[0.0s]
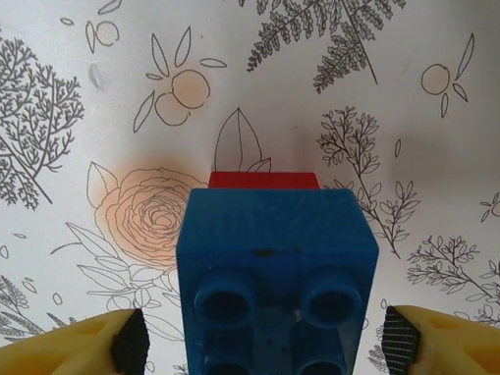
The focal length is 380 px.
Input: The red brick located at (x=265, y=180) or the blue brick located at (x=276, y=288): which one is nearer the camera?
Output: The blue brick.
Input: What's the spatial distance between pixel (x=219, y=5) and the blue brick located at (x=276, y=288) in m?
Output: 0.068 meters.
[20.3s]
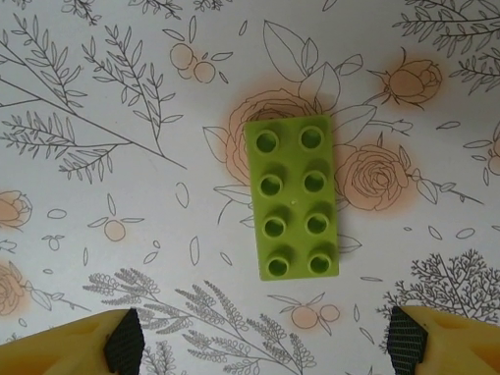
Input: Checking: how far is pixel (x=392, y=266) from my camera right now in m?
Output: 0.159 meters.
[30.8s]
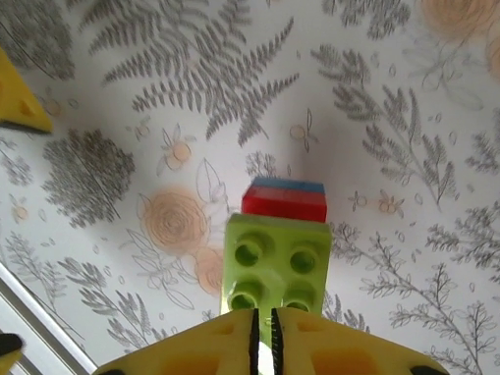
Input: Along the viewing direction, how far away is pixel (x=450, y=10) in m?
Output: 0.184 meters.
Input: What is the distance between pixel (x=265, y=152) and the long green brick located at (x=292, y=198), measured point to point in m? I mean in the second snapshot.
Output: 0.021 meters.
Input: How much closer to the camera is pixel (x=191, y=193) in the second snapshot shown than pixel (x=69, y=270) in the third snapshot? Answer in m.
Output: 0.093 meters.
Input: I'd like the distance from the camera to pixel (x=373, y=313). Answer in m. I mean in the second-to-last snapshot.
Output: 0.165 meters.
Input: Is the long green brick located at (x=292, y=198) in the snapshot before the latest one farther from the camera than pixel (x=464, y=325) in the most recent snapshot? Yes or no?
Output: No.
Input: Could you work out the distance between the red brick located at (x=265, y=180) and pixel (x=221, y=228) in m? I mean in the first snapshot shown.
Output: 0.040 meters.
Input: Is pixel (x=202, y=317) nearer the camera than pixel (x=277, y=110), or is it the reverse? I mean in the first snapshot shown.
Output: Pixel (x=202, y=317).
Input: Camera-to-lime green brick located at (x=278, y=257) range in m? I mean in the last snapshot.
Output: 0.122 meters.
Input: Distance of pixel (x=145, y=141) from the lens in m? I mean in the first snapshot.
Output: 0.111 meters.
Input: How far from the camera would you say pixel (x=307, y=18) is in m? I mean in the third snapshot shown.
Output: 0.195 meters.
